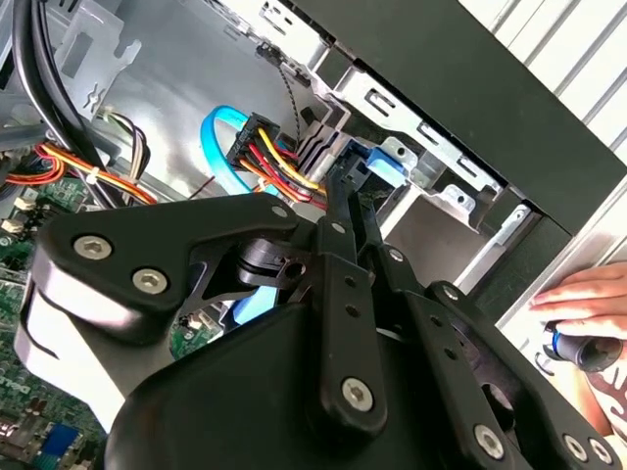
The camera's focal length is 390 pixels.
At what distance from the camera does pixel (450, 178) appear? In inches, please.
6.7
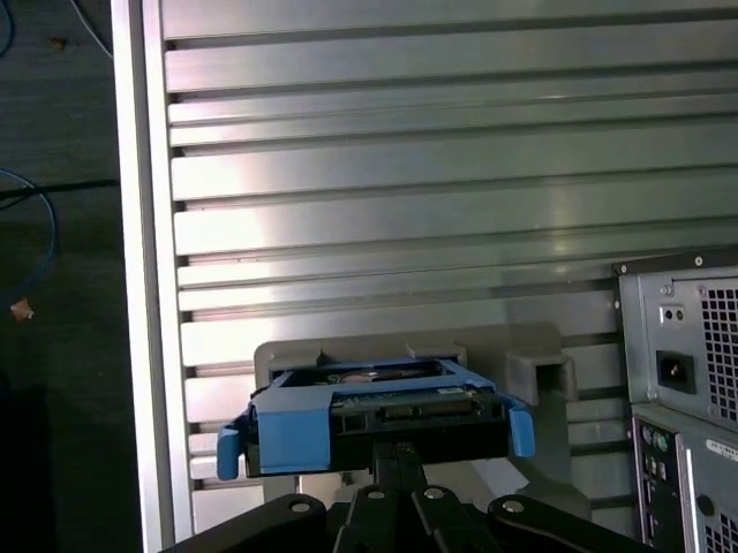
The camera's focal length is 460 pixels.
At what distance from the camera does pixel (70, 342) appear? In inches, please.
43.4
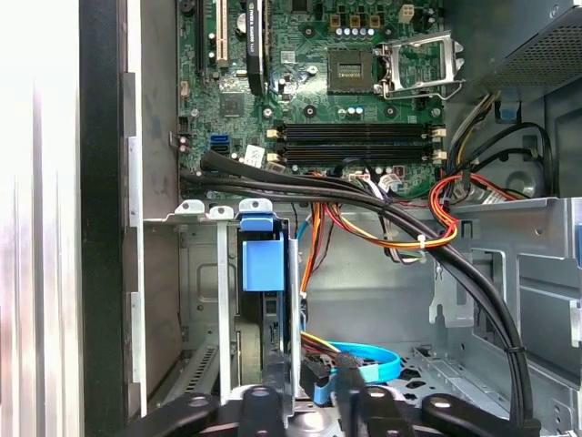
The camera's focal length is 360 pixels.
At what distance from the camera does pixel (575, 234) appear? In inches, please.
7.5
